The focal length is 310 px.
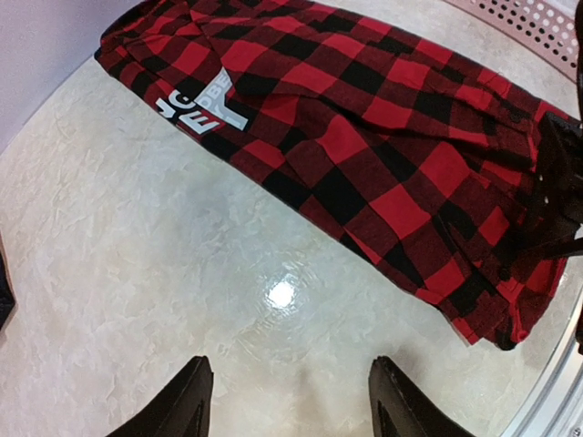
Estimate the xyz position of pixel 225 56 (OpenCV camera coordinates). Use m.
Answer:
(-0.063, -0.155, 0.274)

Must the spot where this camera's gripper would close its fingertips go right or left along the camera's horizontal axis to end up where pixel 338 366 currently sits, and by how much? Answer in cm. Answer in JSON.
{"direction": "right", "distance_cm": 3.5}

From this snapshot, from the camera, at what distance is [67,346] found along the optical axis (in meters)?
0.230

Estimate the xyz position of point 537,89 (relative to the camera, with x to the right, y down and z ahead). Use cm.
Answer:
(29.9, -15.0, 26.9)

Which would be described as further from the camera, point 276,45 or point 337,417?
point 276,45

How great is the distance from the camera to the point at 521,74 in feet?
0.920

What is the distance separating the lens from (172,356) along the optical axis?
0.718ft

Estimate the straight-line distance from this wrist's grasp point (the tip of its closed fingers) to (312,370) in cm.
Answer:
12.8

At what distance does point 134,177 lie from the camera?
0.942 ft

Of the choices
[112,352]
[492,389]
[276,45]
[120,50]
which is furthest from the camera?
[120,50]

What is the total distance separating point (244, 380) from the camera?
20.7 cm

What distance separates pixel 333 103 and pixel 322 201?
84mm

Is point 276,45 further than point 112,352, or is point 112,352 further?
point 276,45

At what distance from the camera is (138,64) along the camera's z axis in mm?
325

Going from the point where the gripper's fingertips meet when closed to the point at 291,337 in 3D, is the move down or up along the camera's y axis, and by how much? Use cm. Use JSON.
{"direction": "down", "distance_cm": 3.8}

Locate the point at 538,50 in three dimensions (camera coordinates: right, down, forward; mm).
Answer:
(335, -220, 282)

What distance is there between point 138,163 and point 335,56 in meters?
0.227

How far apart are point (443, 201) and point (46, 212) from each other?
0.417 metres

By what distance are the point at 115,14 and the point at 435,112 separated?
53.3cm

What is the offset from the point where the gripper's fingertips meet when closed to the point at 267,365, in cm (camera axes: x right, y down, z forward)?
(-1.7, 5.9, 11.7)

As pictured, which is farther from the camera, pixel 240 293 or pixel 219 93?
pixel 219 93

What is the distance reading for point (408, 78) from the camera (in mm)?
274

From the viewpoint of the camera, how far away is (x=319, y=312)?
220 millimetres

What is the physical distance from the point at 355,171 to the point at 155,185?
0.612 feet

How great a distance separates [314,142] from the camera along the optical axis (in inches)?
9.37

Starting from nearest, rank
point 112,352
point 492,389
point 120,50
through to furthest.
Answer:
point 492,389
point 112,352
point 120,50

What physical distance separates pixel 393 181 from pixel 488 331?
0.131m
